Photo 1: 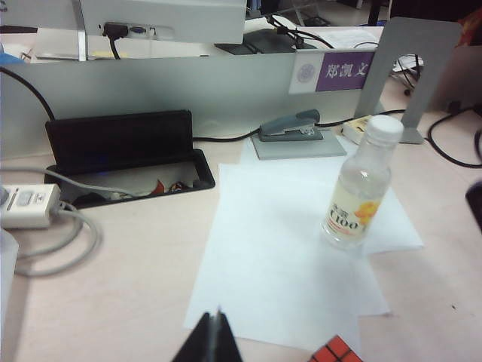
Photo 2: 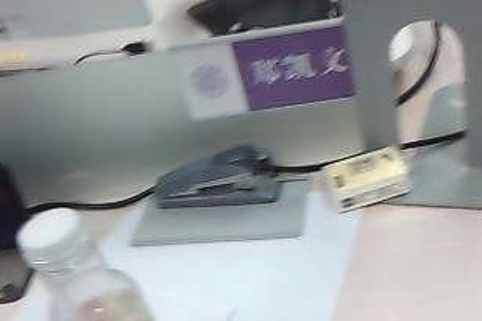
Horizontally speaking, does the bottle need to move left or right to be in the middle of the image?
Right.
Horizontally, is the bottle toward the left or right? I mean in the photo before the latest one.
Right.
